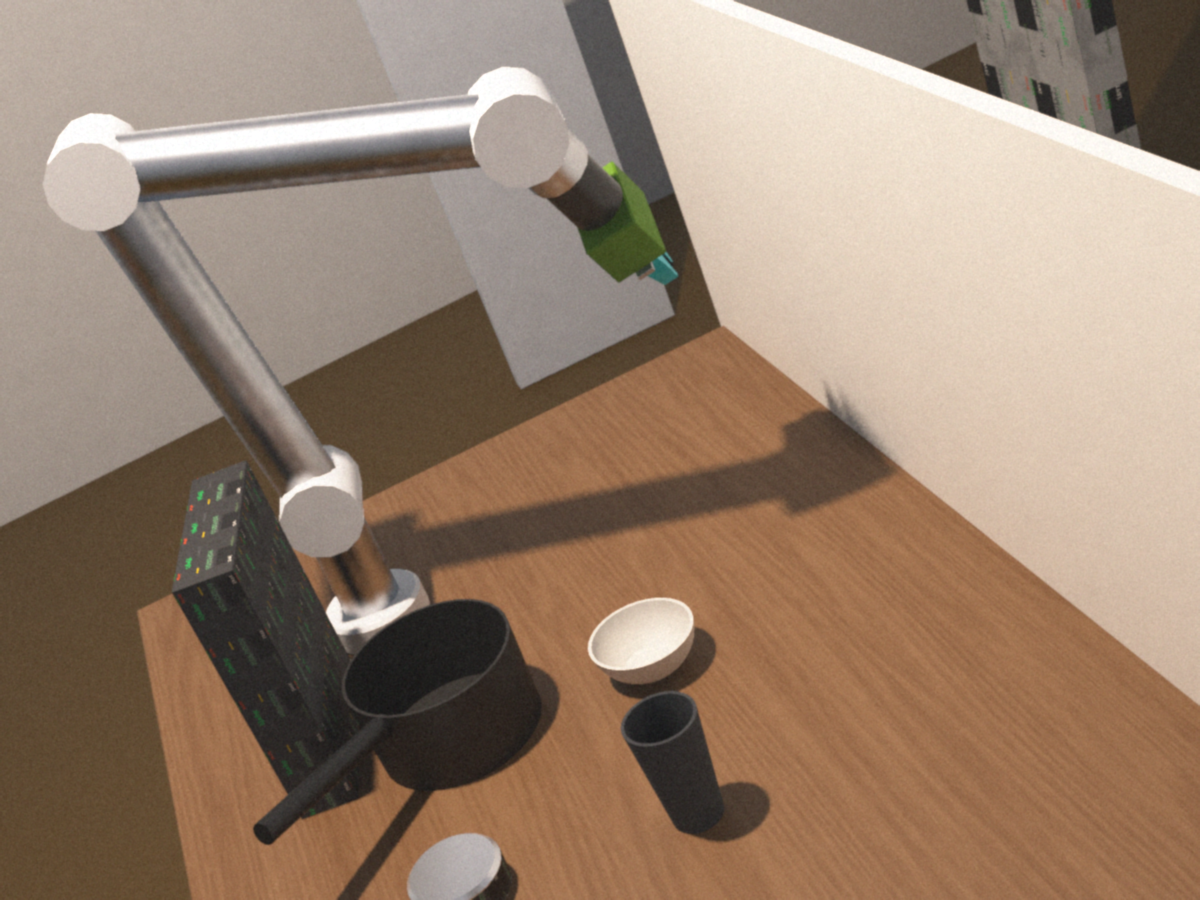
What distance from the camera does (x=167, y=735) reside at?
1815 millimetres

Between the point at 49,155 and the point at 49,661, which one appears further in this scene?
the point at 49,155

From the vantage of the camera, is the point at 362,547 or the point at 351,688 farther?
the point at 362,547

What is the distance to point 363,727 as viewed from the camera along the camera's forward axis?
153.4 cm

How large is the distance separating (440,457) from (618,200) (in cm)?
200.9

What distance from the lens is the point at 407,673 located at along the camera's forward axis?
1691 millimetres

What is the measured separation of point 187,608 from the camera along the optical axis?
1489mm

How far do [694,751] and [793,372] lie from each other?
0.718m

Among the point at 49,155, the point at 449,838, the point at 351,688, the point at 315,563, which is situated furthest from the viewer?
the point at 49,155

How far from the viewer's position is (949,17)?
4505 millimetres

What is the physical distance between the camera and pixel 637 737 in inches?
55.36

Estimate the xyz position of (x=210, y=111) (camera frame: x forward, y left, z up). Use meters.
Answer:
(3.875, 0.891, 0.774)

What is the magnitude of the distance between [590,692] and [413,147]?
53.9 centimetres

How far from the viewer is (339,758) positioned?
1491 millimetres

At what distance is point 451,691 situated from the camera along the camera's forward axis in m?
1.699

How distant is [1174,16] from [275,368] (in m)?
2.406

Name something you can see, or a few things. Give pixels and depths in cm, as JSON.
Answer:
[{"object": "cup", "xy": [675, 759], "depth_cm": 136.5}, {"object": "bowl", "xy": [643, 640], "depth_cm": 165.5}]

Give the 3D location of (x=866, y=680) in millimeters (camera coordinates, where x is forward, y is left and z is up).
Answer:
(1506, -237, -205)
